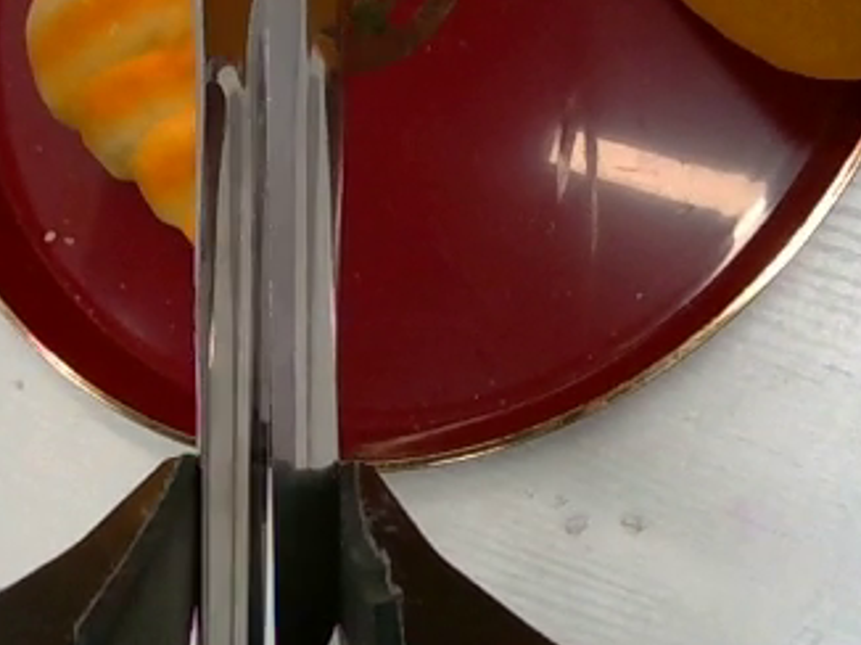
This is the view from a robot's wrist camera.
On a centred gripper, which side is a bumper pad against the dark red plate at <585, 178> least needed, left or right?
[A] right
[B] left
B
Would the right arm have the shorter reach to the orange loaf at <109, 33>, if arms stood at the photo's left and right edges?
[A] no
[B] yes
A
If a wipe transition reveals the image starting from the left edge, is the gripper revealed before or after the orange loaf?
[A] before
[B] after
B
